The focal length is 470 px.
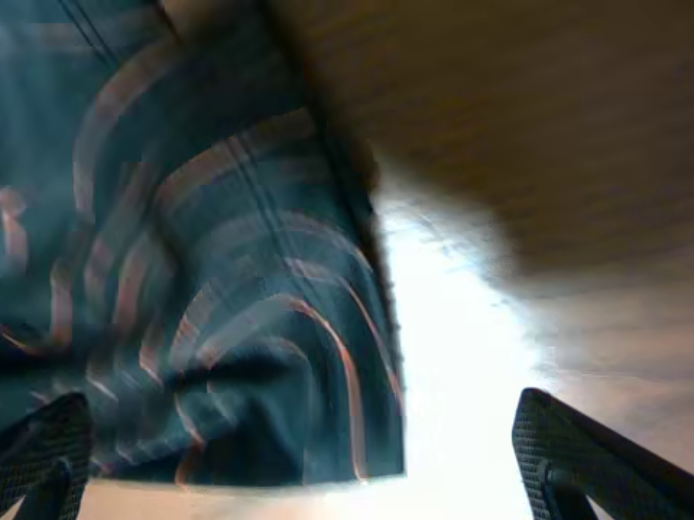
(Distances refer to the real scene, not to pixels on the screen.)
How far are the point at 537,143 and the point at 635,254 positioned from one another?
35 millimetres

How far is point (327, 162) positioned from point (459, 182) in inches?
1.24

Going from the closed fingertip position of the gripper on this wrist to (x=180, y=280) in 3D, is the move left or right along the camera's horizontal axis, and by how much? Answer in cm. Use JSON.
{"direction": "left", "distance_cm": 3.9}

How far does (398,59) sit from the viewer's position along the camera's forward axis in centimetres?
10.5

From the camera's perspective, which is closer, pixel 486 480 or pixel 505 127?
pixel 505 127

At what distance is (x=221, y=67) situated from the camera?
0.359 ft

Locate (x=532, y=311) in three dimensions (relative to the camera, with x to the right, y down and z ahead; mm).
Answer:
(46, 13, 123)

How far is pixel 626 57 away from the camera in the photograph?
3.92 inches

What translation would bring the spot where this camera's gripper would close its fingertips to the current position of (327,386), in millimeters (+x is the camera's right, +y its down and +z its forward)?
(4, 3, 46)

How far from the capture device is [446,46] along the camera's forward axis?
4.05 inches

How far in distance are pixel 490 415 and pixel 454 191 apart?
0.07m

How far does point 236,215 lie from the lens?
123mm

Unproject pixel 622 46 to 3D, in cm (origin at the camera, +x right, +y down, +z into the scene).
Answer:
(5.5, -4.3, 9.9)

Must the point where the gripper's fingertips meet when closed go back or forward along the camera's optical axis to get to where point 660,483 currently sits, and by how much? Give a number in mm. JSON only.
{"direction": "back", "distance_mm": 30}

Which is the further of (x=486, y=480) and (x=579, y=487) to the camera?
(x=486, y=480)

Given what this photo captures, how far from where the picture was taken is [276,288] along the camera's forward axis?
13.0 cm

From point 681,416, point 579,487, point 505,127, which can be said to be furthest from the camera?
point 681,416

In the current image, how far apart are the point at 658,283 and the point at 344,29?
0.304 feet

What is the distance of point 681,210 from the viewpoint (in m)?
0.11

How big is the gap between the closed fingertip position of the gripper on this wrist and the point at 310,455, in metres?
0.06

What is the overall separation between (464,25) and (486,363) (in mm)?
84

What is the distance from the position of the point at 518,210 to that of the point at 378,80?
44 millimetres

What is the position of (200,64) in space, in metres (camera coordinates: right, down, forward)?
(-0.035, -0.047, 0.110)

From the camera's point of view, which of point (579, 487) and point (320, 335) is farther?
point (320, 335)

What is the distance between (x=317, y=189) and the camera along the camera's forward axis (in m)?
0.12

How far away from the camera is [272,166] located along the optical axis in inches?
4.58

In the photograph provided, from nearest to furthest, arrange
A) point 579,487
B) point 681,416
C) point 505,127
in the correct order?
point 579,487
point 505,127
point 681,416
